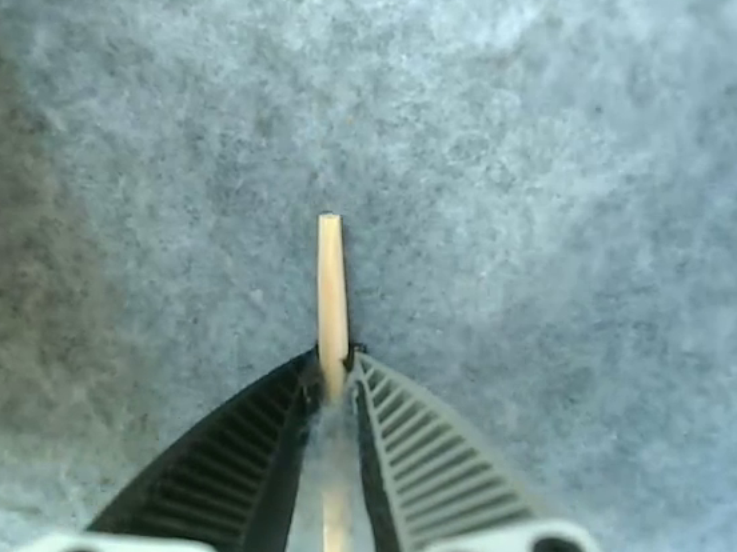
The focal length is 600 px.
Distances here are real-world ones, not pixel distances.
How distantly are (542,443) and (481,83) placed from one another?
80 mm

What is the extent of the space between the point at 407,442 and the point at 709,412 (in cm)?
7.3

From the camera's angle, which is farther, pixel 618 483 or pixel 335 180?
pixel 618 483

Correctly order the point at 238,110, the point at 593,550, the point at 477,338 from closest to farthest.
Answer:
1. the point at 593,550
2. the point at 238,110
3. the point at 477,338

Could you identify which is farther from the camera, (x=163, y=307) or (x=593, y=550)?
(x=163, y=307)

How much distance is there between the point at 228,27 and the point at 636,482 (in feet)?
0.42

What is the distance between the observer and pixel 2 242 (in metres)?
0.12

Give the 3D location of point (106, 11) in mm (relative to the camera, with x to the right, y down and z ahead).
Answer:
(-42, -43, 96)

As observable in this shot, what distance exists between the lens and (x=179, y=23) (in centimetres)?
9.7

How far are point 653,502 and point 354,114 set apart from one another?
11.4 cm

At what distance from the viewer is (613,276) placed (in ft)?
0.38

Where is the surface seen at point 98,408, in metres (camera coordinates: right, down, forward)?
(-0.060, 0.030, 0.133)

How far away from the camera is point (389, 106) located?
0.336 feet

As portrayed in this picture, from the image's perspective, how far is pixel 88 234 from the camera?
0.11 meters

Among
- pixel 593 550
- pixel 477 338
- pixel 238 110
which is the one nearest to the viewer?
pixel 593 550

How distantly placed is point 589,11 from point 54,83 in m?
0.09

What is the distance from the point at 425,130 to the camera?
0.10 m

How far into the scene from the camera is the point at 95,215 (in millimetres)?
112

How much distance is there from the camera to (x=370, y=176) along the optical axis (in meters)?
0.11

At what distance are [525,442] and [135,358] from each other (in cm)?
8.7

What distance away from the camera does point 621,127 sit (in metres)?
0.10

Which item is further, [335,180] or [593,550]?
[335,180]

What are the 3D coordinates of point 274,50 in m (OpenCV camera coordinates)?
(-0.015, -0.037, 0.099)
